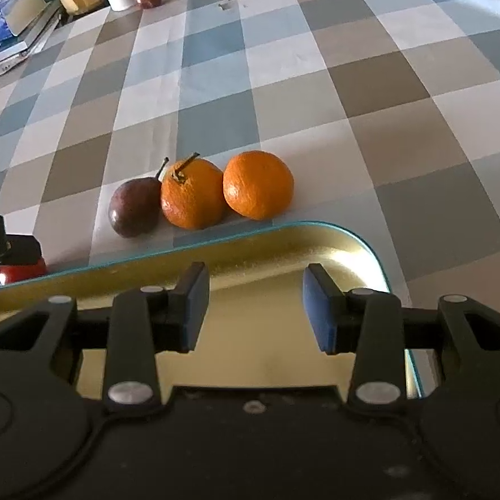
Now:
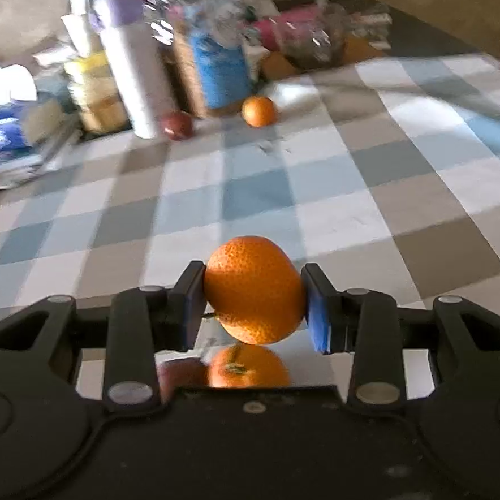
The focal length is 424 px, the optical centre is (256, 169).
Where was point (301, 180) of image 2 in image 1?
[253, 29]
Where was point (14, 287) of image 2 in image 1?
[8, 153]
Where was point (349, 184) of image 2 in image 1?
[296, 29]
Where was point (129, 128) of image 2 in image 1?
[106, 4]
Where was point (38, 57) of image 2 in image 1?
out of view
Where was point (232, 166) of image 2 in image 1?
[193, 23]
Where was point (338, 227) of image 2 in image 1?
[281, 63]
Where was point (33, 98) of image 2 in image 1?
out of view
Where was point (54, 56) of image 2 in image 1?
out of view
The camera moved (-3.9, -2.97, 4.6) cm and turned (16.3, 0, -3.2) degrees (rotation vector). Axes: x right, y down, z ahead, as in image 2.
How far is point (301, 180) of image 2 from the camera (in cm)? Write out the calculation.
In image 1: (253, 29)
Lens distortion: too large to triangulate
Estimated depth ≈ 37.5 cm
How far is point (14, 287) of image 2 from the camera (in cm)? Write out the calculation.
In image 1: (8, 153)
Lens distortion: too large to triangulate
Estimated depth ≈ 32.9 cm
